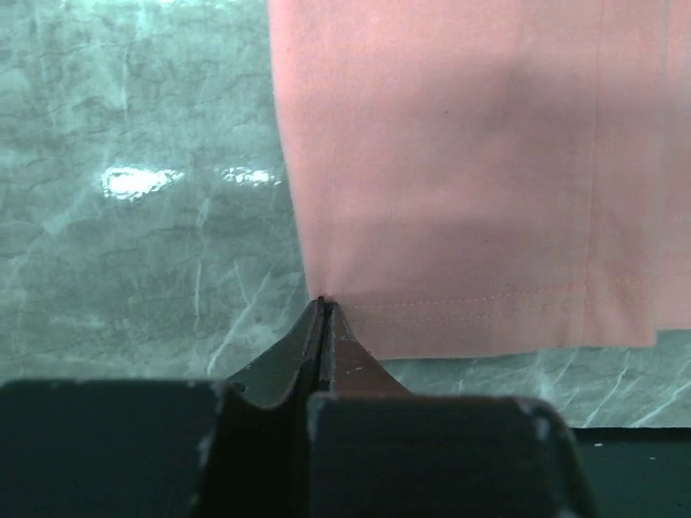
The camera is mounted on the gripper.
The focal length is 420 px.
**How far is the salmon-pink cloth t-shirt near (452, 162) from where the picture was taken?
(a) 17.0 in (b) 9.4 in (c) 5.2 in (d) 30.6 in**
c

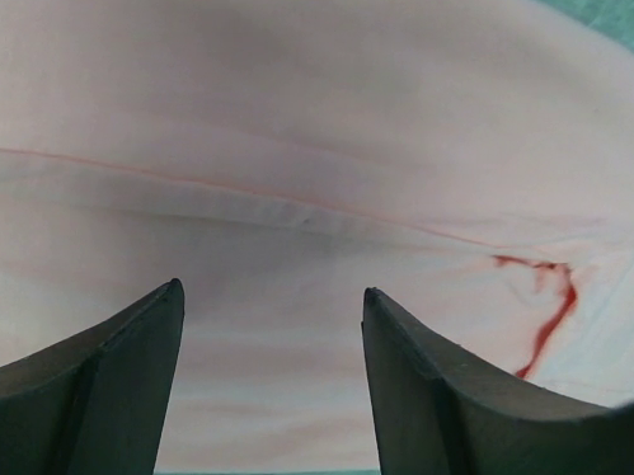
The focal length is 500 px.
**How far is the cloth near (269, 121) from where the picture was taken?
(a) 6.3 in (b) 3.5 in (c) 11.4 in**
a

